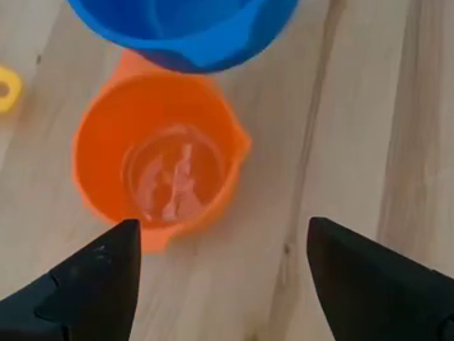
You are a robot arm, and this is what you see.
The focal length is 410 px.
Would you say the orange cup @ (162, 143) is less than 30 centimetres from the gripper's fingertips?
Yes.
